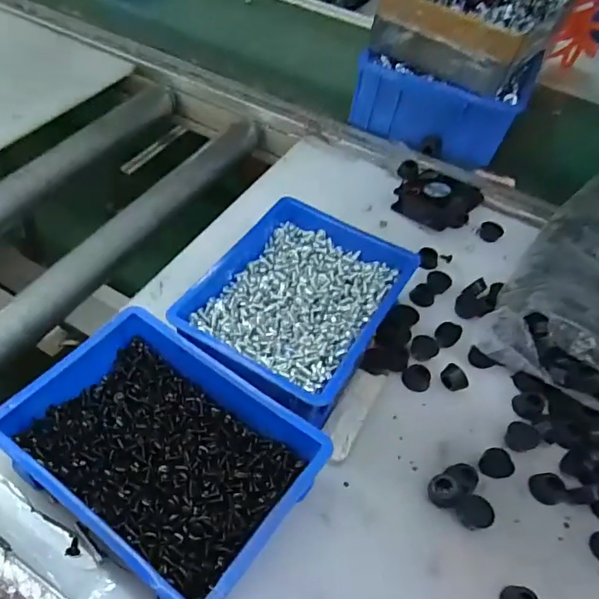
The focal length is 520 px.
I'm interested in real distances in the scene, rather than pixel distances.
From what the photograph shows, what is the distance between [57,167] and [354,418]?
1.585ft

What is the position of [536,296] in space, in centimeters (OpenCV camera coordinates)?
(20.0, 0.0, 47.5)

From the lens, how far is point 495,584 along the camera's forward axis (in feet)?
1.196

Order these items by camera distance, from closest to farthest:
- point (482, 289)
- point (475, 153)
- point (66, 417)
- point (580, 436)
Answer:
point (66, 417) < point (580, 436) < point (482, 289) < point (475, 153)

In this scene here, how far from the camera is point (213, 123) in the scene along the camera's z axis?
783mm

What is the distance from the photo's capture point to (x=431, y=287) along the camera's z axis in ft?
1.780

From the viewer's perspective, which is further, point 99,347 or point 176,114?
point 176,114

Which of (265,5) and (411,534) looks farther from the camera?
(265,5)

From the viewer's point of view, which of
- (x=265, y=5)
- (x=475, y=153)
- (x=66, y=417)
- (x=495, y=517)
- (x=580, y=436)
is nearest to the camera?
(x=66, y=417)

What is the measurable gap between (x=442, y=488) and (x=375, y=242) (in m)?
0.223

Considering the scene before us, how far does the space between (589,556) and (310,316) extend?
27.5 centimetres

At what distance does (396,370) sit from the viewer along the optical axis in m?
0.471

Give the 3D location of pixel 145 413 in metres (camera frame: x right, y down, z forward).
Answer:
(-0.118, 0.088, 0.381)

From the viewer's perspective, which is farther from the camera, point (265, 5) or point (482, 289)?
point (265, 5)

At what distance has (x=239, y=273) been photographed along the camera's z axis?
0.472 m

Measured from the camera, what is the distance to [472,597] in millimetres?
355

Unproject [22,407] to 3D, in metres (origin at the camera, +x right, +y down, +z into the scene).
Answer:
(-0.193, 0.075, 0.336)

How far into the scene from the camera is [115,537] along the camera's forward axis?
0.933 feet

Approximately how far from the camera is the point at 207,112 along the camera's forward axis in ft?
2.556

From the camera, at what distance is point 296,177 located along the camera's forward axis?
63.1 centimetres

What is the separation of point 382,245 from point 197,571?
0.320 metres

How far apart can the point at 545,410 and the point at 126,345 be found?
0.364m

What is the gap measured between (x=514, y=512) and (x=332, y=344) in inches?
7.34
